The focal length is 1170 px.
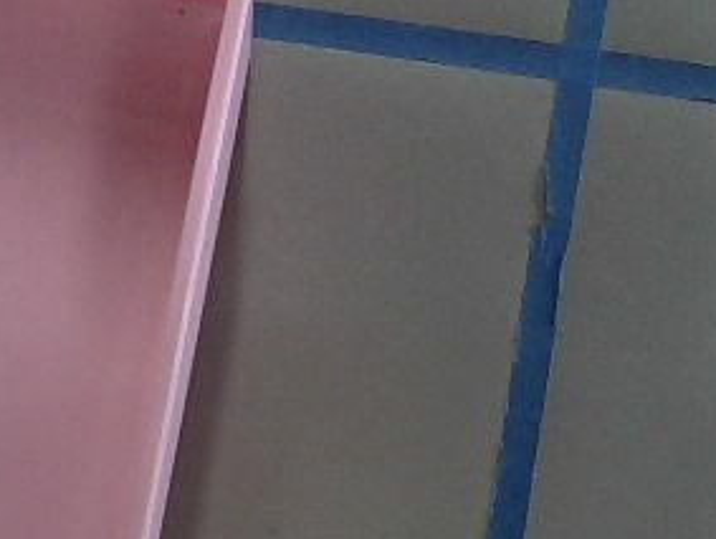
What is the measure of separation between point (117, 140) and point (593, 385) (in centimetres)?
14.7

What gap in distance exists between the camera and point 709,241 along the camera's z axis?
32.7 cm

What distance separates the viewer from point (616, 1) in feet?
1.081

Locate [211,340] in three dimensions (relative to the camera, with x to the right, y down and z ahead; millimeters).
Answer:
(-41, 20, 322)

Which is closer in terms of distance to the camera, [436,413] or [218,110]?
[218,110]

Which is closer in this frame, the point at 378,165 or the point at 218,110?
the point at 218,110

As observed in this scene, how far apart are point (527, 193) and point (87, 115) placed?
124 millimetres

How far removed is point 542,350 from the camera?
0.325 m

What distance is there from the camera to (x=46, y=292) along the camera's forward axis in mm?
319

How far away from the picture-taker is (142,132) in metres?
0.321

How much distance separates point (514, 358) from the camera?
0.325 m

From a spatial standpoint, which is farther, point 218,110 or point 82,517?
point 82,517

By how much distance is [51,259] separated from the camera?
0.319 m

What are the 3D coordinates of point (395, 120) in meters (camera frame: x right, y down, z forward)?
(0.010, -0.041, 0.326)

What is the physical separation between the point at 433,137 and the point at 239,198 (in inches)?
2.22

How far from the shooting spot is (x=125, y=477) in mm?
317

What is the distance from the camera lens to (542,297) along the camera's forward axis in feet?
1.068

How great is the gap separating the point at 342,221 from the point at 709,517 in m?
0.128

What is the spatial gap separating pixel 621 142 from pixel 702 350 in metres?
0.061

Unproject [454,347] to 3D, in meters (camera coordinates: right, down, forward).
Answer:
(0.026, 0.022, 0.324)
